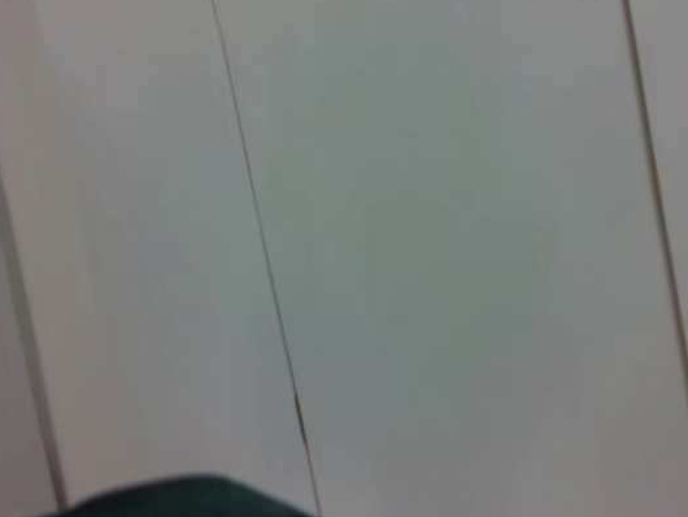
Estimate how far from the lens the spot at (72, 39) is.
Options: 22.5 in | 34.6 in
34.6 in
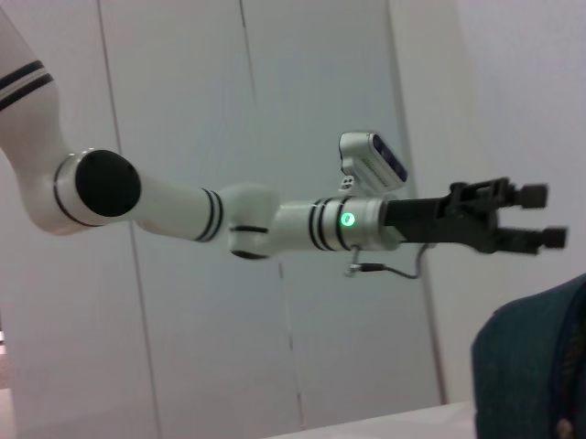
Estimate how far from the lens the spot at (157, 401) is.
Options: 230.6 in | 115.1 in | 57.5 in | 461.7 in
57.5 in
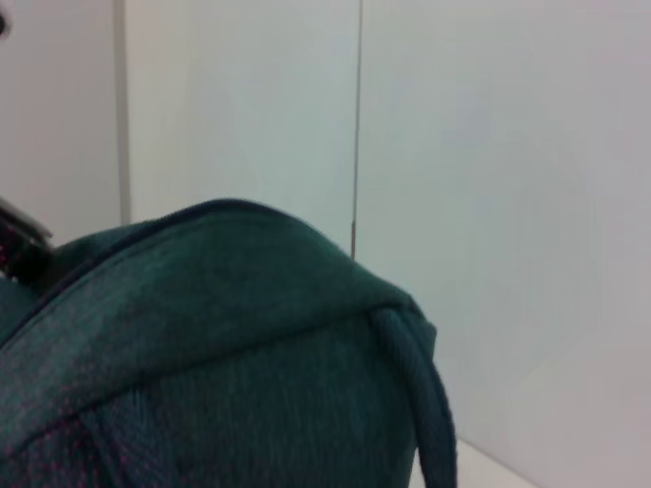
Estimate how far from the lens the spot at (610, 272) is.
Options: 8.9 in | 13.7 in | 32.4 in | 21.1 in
13.7 in
